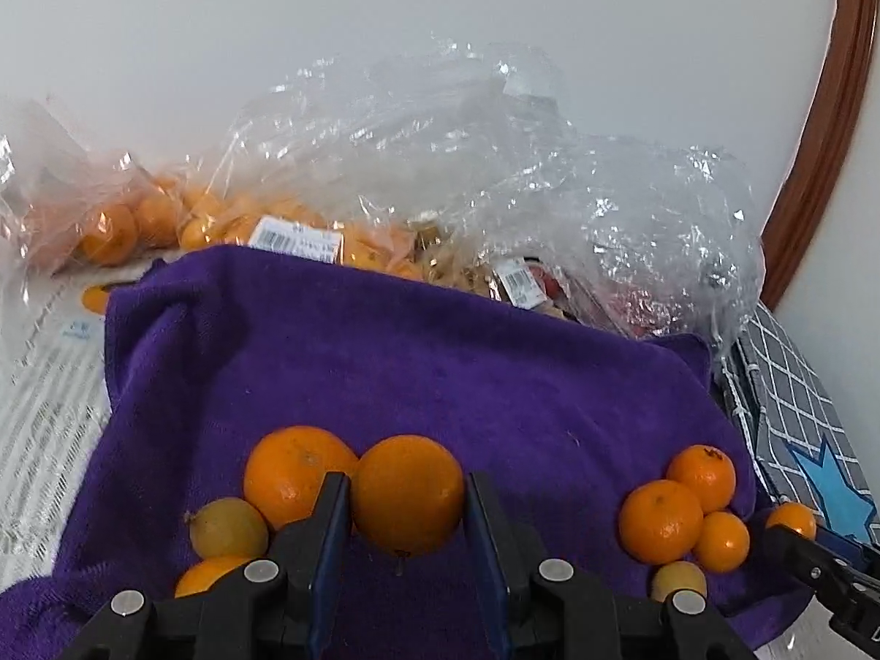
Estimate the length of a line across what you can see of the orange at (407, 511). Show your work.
Real size ≈ 3.1 cm
Edge pixels: (407, 435), (407, 555)
Size in pixels = 555 - 435 = 120 px
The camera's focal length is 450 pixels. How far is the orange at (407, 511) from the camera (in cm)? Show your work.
Depth = focal length × real size / size in pixels = 450 × 3.1 / 120 = 11.6 cm
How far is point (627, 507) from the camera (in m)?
0.183
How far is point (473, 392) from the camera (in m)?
0.242
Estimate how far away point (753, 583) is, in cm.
16.7
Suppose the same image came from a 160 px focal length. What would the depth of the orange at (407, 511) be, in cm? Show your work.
Depth = focal length × real size / size in pixels = 160 × 3.1 / 120 = 4.1 cm
